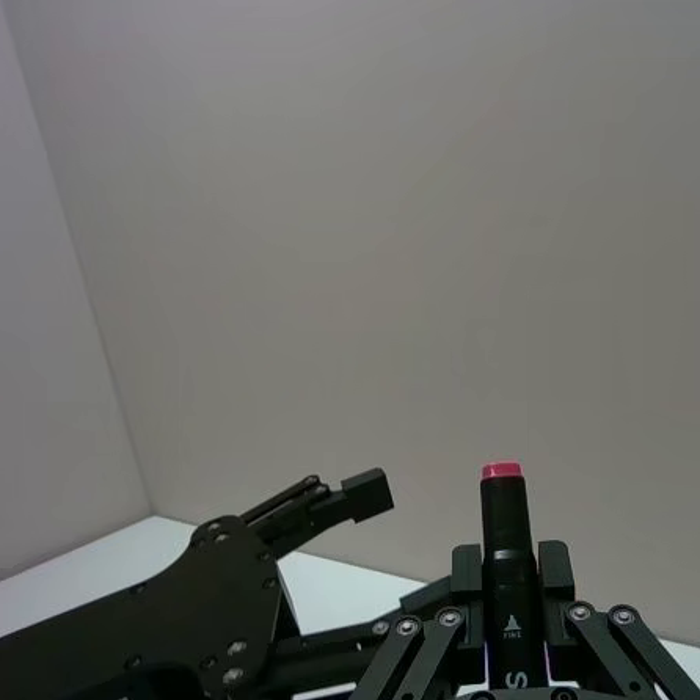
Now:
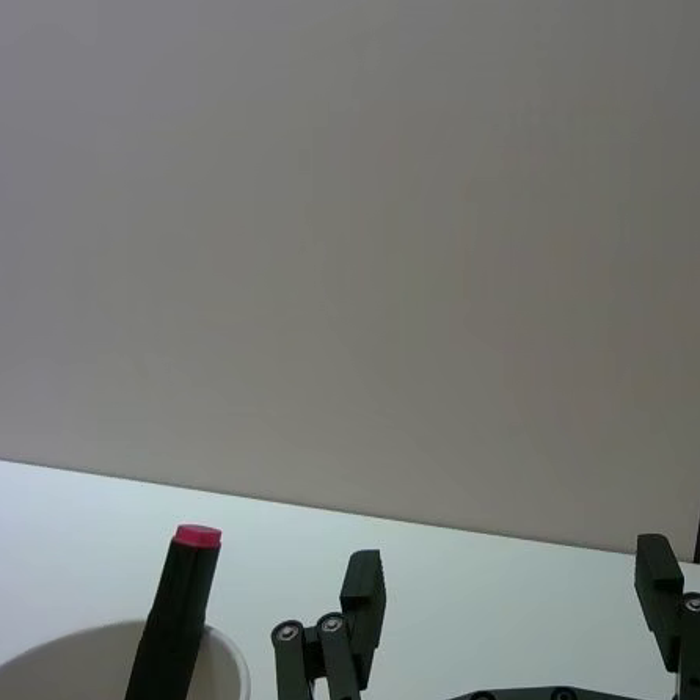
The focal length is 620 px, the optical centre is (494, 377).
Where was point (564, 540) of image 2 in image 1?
out of view
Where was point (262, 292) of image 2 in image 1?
[600, 393]
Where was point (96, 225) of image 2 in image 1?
[429, 336]
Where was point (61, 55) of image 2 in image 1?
[402, 180]
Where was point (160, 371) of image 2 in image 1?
hidden
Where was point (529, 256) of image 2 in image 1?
out of view
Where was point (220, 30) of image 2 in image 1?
[553, 120]
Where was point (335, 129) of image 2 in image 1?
[687, 200]
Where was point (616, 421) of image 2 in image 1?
out of view
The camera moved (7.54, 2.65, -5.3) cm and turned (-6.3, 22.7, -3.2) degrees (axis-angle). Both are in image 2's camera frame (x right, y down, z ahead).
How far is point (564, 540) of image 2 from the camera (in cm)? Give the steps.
Match in image 1: out of view, so can't triangulate
Estimated depth: about 44.3 cm
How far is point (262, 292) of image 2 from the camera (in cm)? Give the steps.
Match in image 1: (600, 393)
Lens distortion: small
Without the rotation = (600, 393) rotated by (6.3, -22.7, 3.2) degrees = (352, 323)
Disparity in x = 352 - 262 = 90 px
Pixels from centre = 352 - 494 = -142 px
Depth = (focal length * move right - pixels from centre * move ahead) / disparity = (620 * 7.54 - (-142) * (-5.3)) / 90 = (4674.8 - 752.6) / 90 = 3922.2 / 90 = 43.6 cm
